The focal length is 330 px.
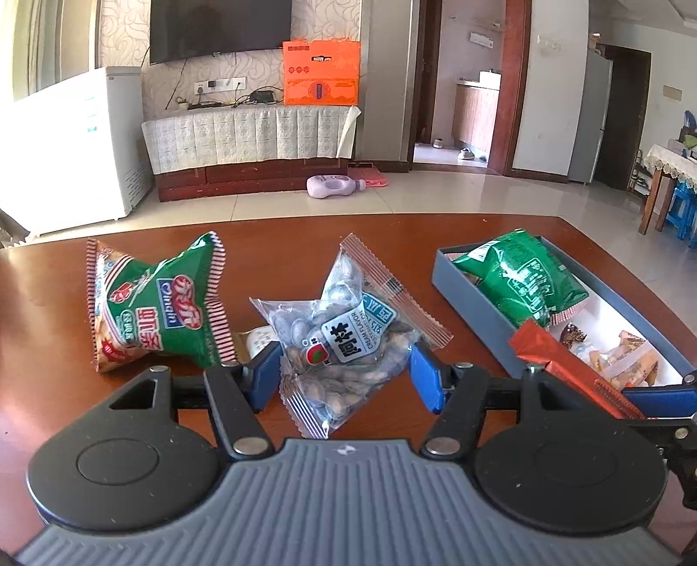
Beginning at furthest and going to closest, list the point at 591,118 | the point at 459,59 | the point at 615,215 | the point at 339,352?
the point at 459,59 → the point at 591,118 → the point at 615,215 → the point at 339,352

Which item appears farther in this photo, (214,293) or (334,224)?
(334,224)

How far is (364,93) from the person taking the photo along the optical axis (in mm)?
1940

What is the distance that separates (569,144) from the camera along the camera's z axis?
2489 millimetres

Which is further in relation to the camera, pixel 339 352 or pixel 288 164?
pixel 288 164

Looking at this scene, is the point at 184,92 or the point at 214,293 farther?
the point at 184,92

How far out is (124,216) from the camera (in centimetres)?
152.3

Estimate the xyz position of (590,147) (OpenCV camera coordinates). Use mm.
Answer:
(2609, -1345, 2569)

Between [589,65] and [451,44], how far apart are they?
1.577m

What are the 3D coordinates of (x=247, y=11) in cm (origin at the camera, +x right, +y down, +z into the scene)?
(-61.7, -162.0, 145.1)

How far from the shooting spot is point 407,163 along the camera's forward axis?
7.494 ft

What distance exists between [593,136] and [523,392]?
384.3 centimetres

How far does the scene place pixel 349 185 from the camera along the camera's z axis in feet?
5.807

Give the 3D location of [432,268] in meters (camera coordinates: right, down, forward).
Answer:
(0.099, -0.006, 0.370)

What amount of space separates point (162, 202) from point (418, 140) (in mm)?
2859

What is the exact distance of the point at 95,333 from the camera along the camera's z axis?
195 mm

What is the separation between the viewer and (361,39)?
1.723 metres

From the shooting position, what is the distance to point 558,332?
27.3 centimetres

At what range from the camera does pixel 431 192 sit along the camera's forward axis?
1.980 metres

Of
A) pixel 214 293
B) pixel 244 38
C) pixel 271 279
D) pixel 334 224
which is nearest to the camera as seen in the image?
pixel 214 293

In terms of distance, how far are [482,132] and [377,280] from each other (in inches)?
134.49

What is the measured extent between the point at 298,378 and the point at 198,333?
0.113 m

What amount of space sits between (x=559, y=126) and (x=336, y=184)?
2327mm
